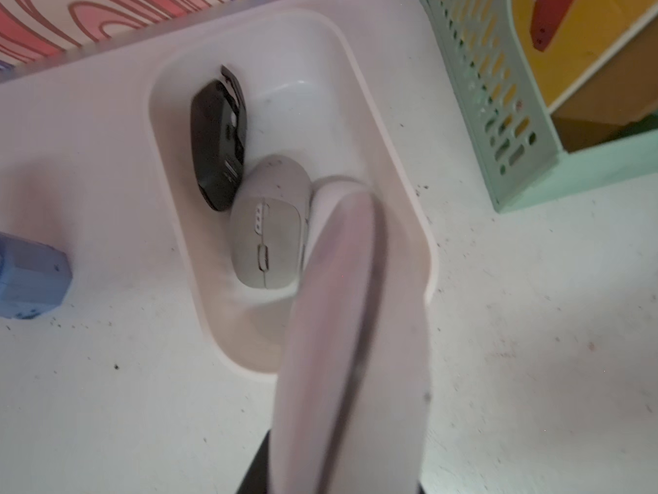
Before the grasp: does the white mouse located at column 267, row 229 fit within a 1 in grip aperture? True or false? False.
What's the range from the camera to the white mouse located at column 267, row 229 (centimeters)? 25.2 cm.
